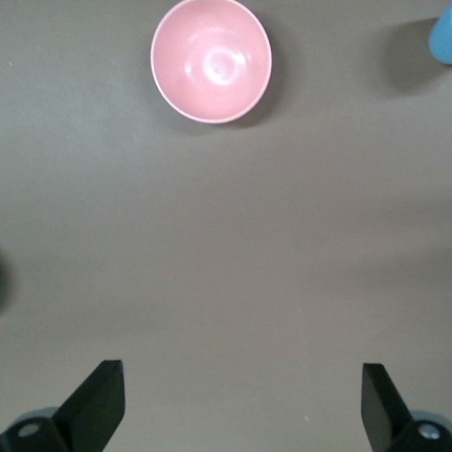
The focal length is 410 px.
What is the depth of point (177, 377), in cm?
59.3
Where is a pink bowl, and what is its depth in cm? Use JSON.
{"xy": [211, 49], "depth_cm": 48.3}
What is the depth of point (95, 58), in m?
0.503
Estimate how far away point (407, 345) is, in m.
0.569
